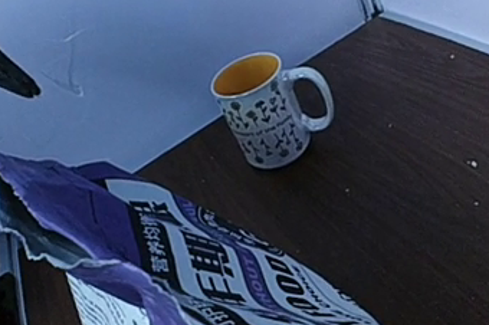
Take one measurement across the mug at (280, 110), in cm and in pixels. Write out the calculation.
Actual size ~ 13.9 cm
Edge pixels: (252, 53), (303, 155)
Size in the image = sqrt((303 - 252)**2 + (155 - 53)**2) = 114 px
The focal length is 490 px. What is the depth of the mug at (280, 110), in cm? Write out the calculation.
Depth = focal length * actual size / size in the image = 490 * 13.9 / 114 = 59.7 cm
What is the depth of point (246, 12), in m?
0.768
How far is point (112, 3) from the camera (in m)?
0.673
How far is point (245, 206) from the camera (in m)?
0.569
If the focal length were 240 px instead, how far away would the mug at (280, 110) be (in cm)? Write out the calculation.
Depth = focal length * actual size / size in the image = 240 * 13.9 / 114 = 29.3 cm
